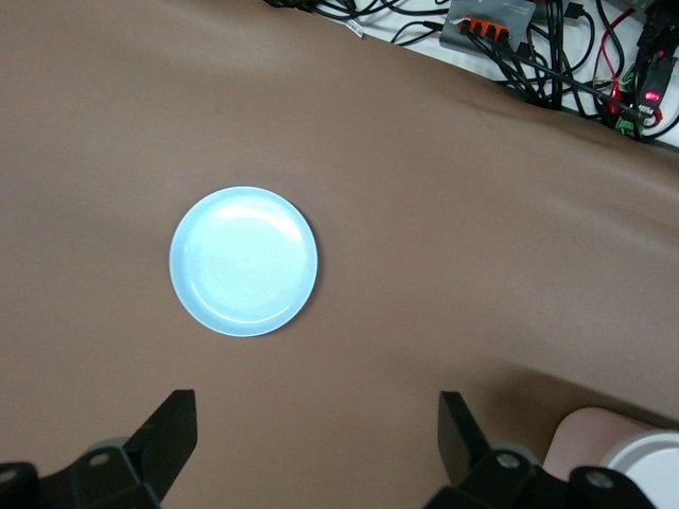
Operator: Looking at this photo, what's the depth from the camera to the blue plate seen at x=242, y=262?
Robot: 51.9 cm
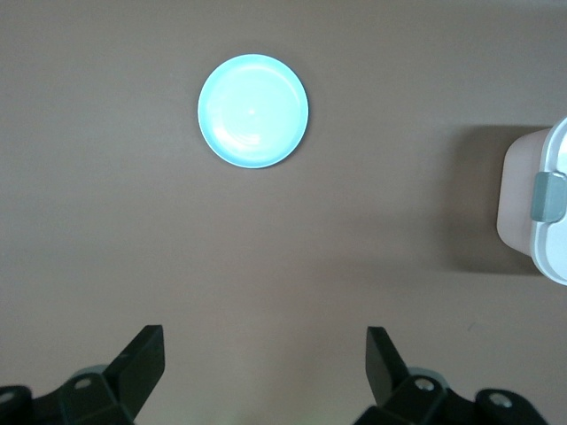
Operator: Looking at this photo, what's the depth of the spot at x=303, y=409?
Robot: 65.7 cm
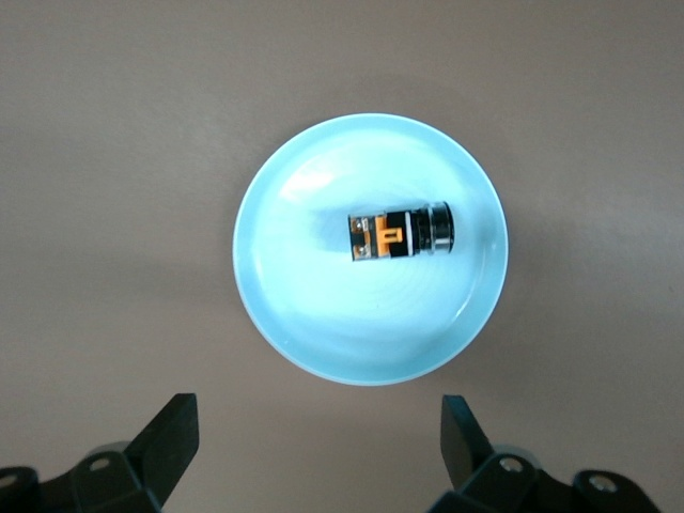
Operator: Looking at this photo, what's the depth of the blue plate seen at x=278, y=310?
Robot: 29.9 cm
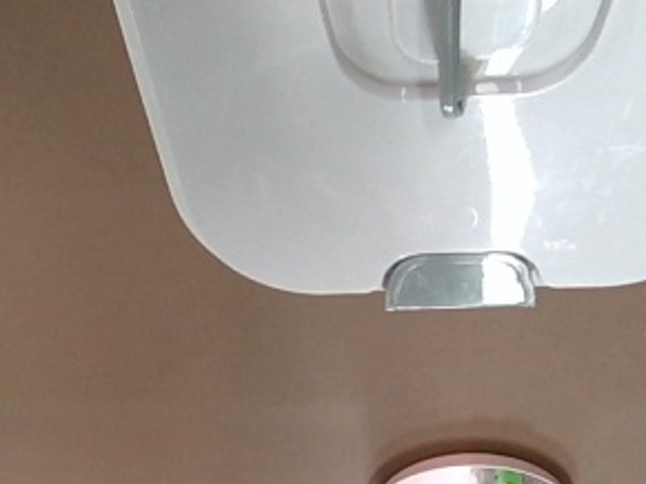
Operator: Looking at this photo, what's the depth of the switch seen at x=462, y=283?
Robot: 36.8 cm
